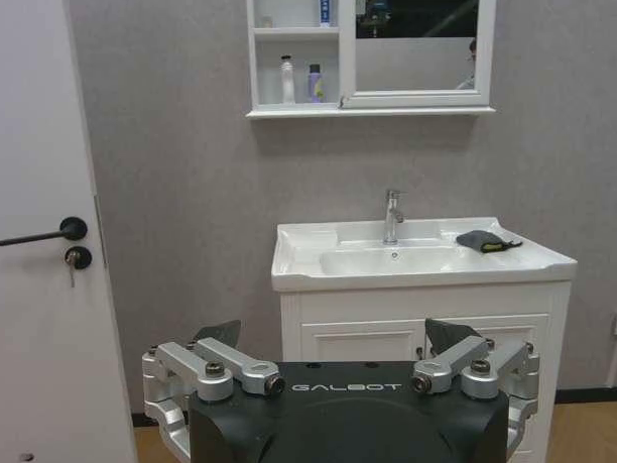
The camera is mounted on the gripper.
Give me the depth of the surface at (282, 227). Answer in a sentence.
From the lens, the surface at (282, 227) is about 4.7 ft away.
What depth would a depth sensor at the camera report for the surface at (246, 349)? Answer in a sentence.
The range from the camera to the surface at (246, 349) is 5.1 ft.
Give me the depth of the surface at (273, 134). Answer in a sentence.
The depth of the surface at (273, 134) is 4.5 ft.
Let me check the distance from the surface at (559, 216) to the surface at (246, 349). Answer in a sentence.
The vector from the surface at (559, 216) to the surface at (246, 349) has a length of 4.3 ft.
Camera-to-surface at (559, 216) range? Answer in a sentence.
The surface at (559, 216) sits 4.8 ft from the camera.
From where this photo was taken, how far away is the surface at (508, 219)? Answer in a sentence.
The distance from the camera to the surface at (508, 219) is 4.8 ft.
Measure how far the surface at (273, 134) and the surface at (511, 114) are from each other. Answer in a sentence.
The surface at (273, 134) and the surface at (511, 114) are 2.8 ft apart.
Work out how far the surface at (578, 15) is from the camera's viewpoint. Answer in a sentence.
The distance between the lens and the surface at (578, 15) is 4.3 ft.
